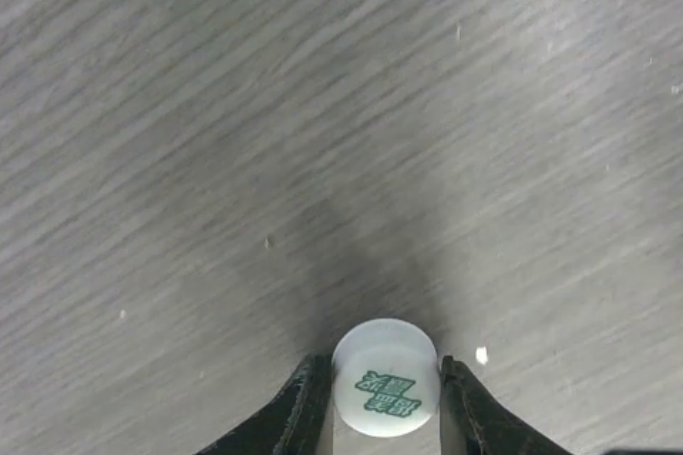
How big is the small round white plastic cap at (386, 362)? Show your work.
Actual span ≈ 3.0 cm
Opposite edges: (386, 319), (386, 437)
Apparent span = 437 - 319 = 118 px
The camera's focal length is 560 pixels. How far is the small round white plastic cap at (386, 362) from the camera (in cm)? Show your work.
Depth = focal length * actual span / apparent span = 560 * 3.0 / 118 = 14.2 cm
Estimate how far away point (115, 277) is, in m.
0.138
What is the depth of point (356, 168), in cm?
13.1
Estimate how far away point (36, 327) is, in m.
0.142
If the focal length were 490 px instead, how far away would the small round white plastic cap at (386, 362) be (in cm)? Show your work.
Depth = focal length * actual span / apparent span = 490 * 3.0 / 118 = 12.5 cm
